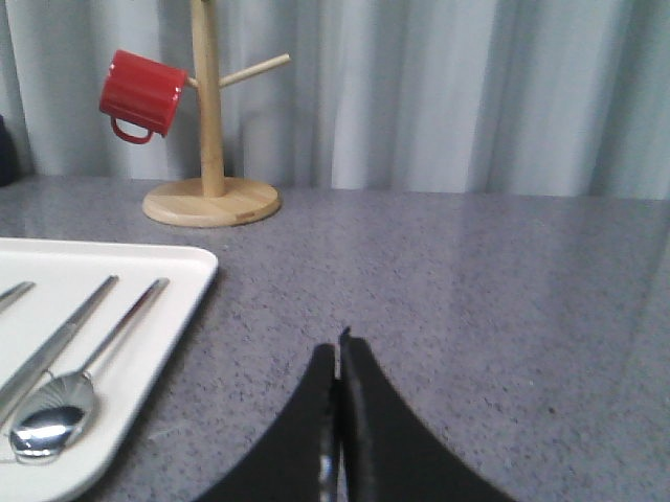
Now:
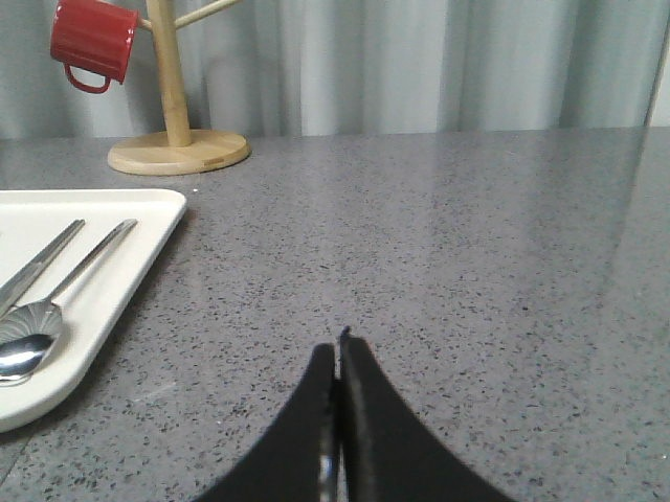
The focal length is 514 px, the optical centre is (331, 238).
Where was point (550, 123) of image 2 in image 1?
[580, 191]
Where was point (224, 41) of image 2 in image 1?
[263, 96]
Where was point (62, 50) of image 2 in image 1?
[111, 105]
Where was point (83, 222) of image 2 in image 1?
[117, 278]
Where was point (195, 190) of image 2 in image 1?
[226, 247]
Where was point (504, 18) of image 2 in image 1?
[538, 87]
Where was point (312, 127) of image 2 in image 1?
[342, 180]
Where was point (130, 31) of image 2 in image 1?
[177, 90]
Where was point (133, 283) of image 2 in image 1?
[163, 356]
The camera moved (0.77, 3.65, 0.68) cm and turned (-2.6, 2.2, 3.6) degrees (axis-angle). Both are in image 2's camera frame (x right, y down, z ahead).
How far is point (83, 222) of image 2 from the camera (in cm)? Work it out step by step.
Same point in image 1: (117, 278)
Lens distortion: small
Corrected for the turn = (117, 278) rotated by (2.6, -2.2, -3.6) degrees = (96, 269)
Shift in y = 269 - 222 = 47 px
Pixels from centre = 269 - 238 = 31 px
Depth = (focal length · move down - pixels from centre · move ahead) / shift = (514 · 3.65 - 31 · 0.68) / 47 = (1876.1 - 21.08) / 47 = 1855.02 / 47 = 39.5 cm
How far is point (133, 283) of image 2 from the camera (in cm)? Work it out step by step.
Same point in image 1: (163, 356)
Lens distortion: small
Corrected for the turn = (163, 356) rotated by (2.6, -2.2, -3.6) degrees = (150, 344)
Shift in y = 344 - 283 = 61 px
Pixels from centre = 344 - 238 = 106 px
Depth = (focal length · move down - pixels from centre · move ahead) / shift = (514 · 3.65 - 106 · 0.68) / 61 = (1876.1 - 72.08) / 61 = 1804.02 / 61 = 29.6 cm
